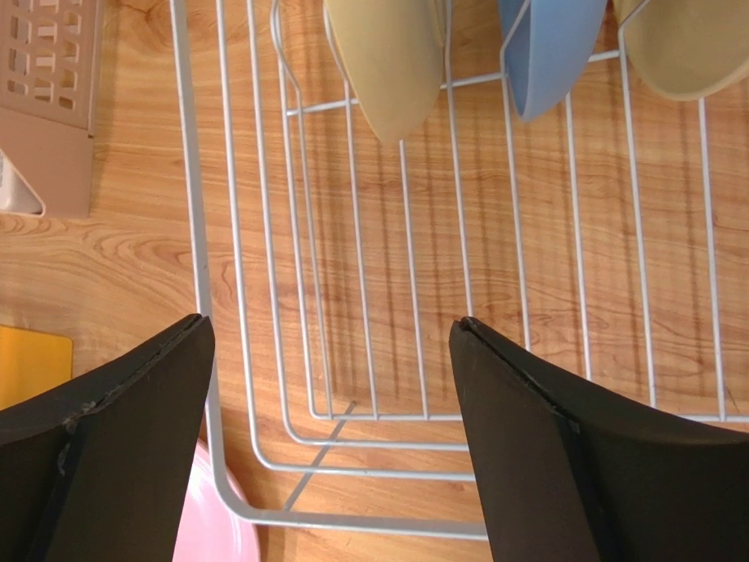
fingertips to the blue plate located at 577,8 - 0.131 m
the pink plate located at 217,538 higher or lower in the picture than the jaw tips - Lower
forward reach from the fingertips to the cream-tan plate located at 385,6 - 0.102 m
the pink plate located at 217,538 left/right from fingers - Left by 0.079 m
